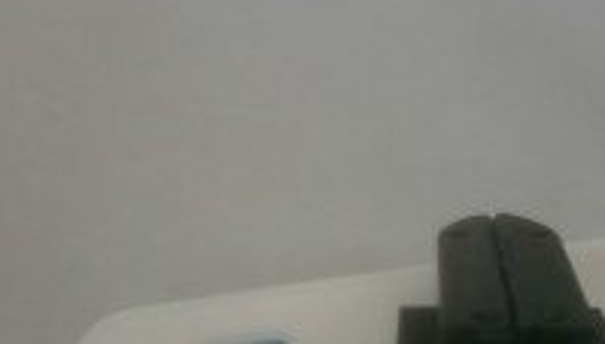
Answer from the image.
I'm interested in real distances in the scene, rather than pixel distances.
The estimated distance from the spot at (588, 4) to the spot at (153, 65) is 113 mm.
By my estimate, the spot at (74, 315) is 161 mm from the camera.
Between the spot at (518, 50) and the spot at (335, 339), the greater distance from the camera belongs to the spot at (518, 50).
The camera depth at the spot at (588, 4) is 163 mm.
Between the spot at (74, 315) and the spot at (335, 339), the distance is 73 mm.
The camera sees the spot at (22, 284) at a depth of 167 mm.
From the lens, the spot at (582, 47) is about 159 mm away.
